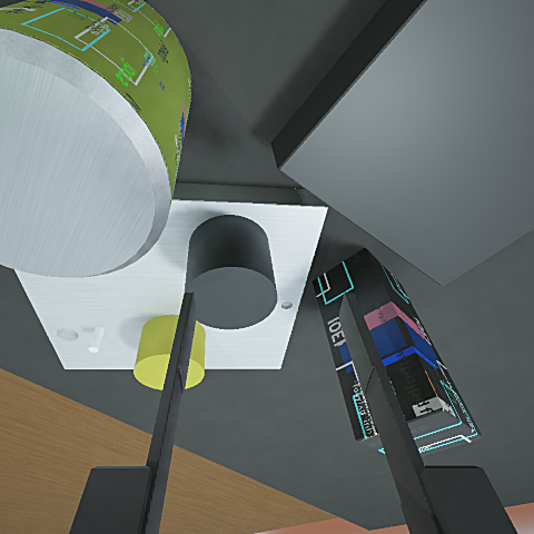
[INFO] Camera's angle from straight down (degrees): 44
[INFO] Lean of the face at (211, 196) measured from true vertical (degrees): 1
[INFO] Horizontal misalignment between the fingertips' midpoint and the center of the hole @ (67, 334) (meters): 0.20
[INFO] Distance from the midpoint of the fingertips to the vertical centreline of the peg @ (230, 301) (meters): 0.04
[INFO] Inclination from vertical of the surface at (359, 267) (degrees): 0
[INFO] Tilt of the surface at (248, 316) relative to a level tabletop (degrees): 0
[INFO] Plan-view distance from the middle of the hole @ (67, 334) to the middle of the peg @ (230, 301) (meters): 0.16
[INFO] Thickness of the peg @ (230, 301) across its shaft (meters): 0.05
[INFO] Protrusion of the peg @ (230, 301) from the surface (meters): 0.05
